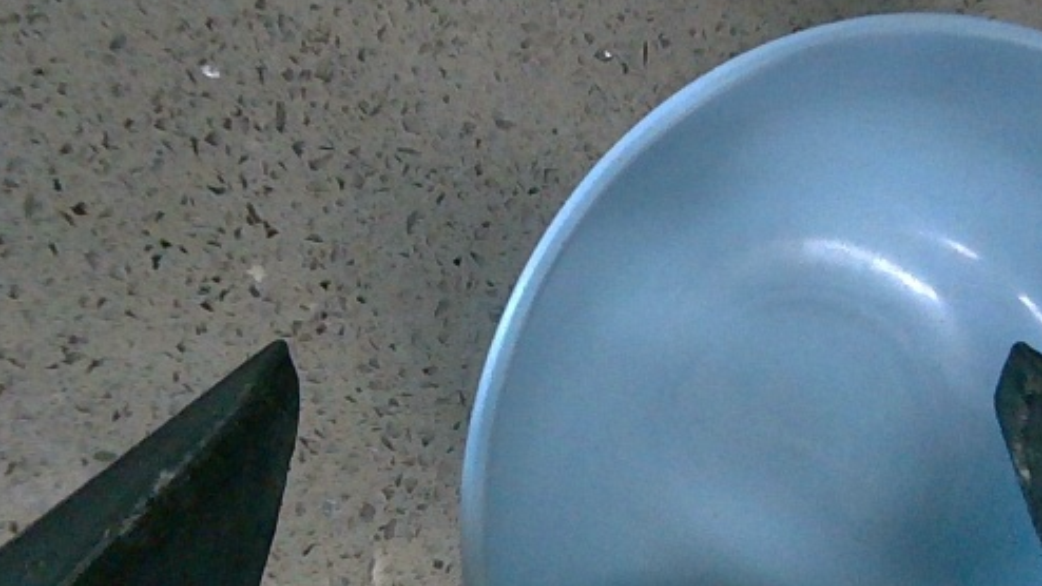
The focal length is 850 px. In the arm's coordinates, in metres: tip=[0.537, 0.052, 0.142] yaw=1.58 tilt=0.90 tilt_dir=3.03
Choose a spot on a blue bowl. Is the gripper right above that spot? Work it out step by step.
Blue bowl: at (739, 477)
Spot straight below the gripper: (570, 413)
Gap right in the image ≈ 0.034 m
Gap up in the image ≈ -0.009 m
Image right, in the arm's axes = (cos(yaw), sin(yaw)) = (cos(1.58), sin(1.58)) = (-0.009, 1.000)
Image up, in the arm's axes = (-sin(yaw), cos(yaw)) = (-1.000, -0.009)
Move = gap right × image right + gap up × image up = 0.034 × (-0.009, 1.000) + (-0.009) × (-1.000, -0.009) = (0.009, 0.034) m
New position = tip + move = (0.537, 0.052) + (0.009, 0.034) = (0.546, 0.086) m
Length of the move = √(0.009² + 0.034²) = 0.035 m
Lined up (within 0.02 m)? 0.035 ≥ 0.02, so no
